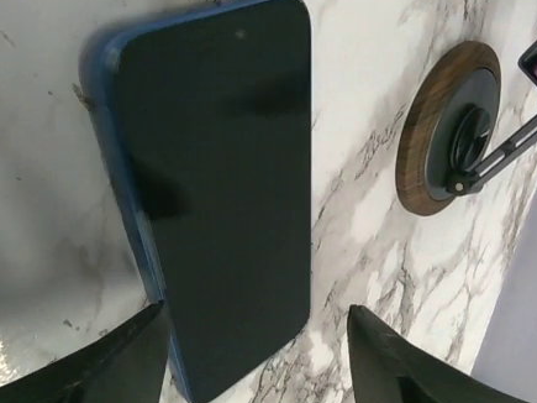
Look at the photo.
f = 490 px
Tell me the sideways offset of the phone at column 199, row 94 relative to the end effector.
0.016 metres to the left.
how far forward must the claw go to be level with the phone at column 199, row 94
0.039 metres forward.
